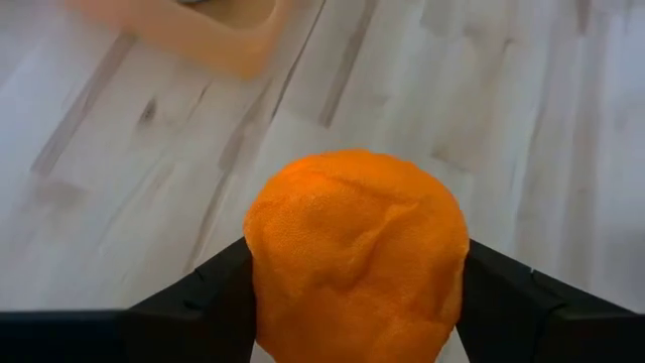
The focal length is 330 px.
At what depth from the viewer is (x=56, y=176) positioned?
215mm

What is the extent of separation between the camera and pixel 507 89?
0.31 metres

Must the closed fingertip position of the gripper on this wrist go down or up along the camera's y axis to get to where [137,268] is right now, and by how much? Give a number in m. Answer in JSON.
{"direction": "down", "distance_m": 0.036}

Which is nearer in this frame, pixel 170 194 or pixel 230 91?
pixel 170 194

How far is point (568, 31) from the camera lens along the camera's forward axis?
0.34 meters

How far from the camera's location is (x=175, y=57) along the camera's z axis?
0.819ft

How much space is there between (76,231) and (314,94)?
0.19m

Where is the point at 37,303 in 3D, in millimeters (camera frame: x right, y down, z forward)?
(-175, 72, 197)

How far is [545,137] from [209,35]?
31.1 centimetres

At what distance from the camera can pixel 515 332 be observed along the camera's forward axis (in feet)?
0.22

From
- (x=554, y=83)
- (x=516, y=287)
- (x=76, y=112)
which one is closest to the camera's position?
(x=516, y=287)

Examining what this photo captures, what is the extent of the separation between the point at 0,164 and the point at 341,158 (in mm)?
249

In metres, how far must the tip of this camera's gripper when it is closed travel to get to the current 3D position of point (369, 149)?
0.16

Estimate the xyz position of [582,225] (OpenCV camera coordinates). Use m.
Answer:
(0.228, 0.036, 0.287)

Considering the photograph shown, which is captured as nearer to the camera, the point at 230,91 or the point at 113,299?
the point at 113,299

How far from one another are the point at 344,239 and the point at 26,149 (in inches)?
9.71

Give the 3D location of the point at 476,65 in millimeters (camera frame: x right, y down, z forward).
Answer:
(143, -113, 306)

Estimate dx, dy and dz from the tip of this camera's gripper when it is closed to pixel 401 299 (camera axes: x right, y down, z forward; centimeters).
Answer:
(0.9, 1.0, -2.7)

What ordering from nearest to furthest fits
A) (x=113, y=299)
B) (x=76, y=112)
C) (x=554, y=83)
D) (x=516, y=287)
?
(x=516, y=287), (x=113, y=299), (x=76, y=112), (x=554, y=83)

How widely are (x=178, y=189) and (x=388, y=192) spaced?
7.46 inches

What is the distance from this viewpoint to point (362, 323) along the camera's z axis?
0.08 m

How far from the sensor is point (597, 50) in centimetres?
34.3

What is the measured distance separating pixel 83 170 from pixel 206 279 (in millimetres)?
206

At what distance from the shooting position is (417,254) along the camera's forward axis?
8.0 centimetres

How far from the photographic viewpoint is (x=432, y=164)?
272mm

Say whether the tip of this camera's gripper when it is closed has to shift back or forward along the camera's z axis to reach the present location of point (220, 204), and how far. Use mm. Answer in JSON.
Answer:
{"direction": "forward", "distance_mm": 122}
